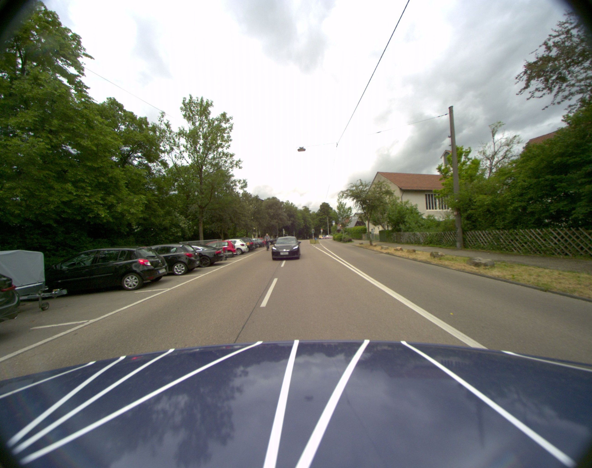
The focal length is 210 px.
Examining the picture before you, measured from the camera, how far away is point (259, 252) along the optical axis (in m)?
22.4

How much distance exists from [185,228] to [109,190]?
38.2 ft

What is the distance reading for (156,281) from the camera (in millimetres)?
7352

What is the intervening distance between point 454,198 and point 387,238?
12.9 meters

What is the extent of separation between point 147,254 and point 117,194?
1231cm

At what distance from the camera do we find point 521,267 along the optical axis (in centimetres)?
766

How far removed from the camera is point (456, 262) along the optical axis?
927 centimetres

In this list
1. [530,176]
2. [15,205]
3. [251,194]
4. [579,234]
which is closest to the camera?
[579,234]

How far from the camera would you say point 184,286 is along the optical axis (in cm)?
762

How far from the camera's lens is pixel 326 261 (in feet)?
42.5

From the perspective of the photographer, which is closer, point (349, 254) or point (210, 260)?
point (210, 260)

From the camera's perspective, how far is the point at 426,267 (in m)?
9.47

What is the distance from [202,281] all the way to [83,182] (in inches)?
479

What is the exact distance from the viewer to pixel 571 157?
8.05 meters

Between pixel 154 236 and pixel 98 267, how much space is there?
62.1 feet

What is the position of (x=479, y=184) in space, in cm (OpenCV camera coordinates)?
(1076, -304, 1226)

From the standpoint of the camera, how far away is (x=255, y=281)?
785cm

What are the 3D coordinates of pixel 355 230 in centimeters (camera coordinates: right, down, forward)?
(1197, -127, 4276)

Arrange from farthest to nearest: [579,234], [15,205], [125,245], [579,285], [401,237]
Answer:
[401,237] → [125,245] → [15,205] → [579,234] → [579,285]

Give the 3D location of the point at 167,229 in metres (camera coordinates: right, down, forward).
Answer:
(-15.05, -0.84, 24.20)

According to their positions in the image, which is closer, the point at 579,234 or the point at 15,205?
the point at 579,234

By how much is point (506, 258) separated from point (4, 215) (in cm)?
2437
